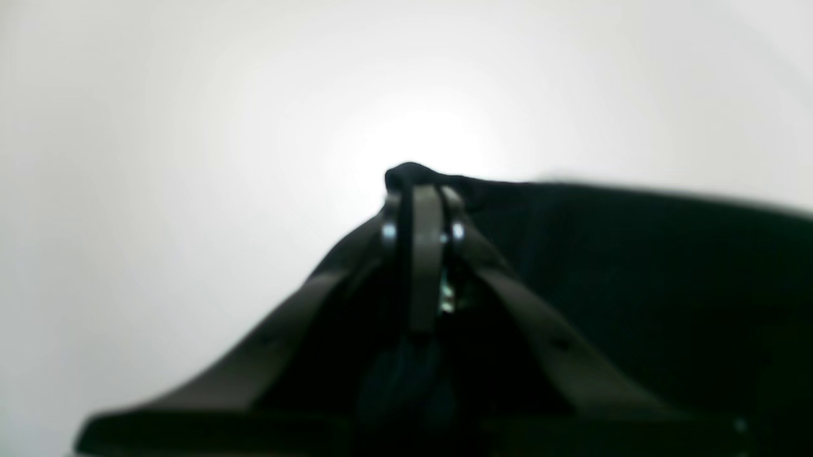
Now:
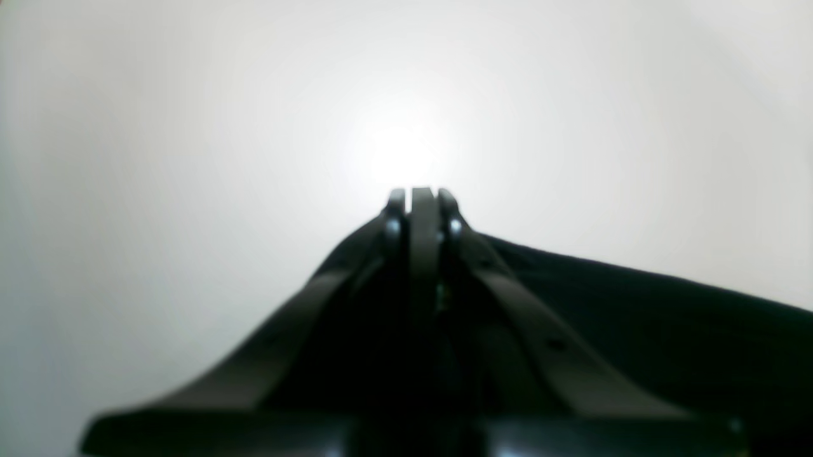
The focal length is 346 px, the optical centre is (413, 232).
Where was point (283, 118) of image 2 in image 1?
hidden
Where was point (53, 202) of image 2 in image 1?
out of view
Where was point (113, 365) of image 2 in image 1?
out of view
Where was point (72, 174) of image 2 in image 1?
out of view
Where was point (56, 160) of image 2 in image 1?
out of view
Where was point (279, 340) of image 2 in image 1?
on the gripper
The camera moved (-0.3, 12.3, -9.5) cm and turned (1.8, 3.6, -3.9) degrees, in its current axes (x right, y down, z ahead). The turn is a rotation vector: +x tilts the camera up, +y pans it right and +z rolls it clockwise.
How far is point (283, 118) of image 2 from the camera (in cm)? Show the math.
In image 1: hidden, so can't triangulate
Depth by eye: about 20.8 cm
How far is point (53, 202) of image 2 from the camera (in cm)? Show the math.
In image 1: out of view, so can't triangulate
Depth by eye: about 18.9 cm
